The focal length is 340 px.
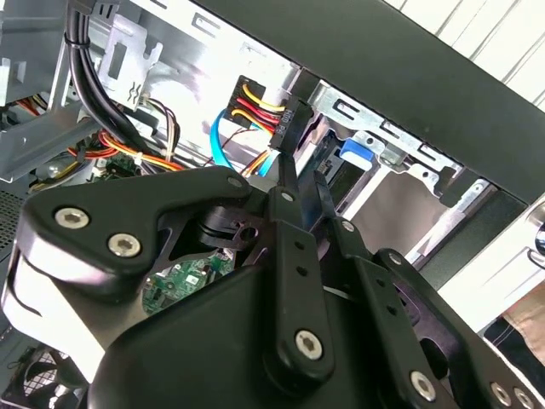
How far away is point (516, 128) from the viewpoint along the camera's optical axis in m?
0.147

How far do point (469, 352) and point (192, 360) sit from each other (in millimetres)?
73

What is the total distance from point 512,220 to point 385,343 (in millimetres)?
137

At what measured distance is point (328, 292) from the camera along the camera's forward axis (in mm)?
93

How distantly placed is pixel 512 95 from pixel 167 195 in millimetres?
146

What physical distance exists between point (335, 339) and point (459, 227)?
129 mm

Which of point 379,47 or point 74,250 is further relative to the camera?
point 379,47

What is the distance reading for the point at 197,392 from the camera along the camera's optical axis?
5.5 centimetres

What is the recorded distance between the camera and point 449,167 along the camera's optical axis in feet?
0.544

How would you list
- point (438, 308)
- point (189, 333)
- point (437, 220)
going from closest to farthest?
1. point (189, 333)
2. point (438, 308)
3. point (437, 220)

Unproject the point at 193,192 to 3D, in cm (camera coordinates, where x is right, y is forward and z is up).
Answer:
(-2.2, 9.6, 0.3)

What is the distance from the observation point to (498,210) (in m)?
0.166

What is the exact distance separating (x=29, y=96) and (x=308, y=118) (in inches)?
9.76

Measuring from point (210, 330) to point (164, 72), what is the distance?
296mm

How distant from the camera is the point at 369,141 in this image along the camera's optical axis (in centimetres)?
17.0

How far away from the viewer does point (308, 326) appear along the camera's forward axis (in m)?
0.067

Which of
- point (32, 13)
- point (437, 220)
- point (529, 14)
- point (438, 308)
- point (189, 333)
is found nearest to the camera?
point (189, 333)

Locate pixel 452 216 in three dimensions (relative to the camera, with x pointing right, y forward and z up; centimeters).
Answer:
(9.5, 17.6, -0.7)

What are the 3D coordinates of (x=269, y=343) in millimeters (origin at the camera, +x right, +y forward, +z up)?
(0, 65, -27)

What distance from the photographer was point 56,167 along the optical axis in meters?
0.340

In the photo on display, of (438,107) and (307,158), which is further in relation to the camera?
(307,158)

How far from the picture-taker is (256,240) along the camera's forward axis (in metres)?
0.115

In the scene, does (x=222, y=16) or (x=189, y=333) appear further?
(x=222, y=16)
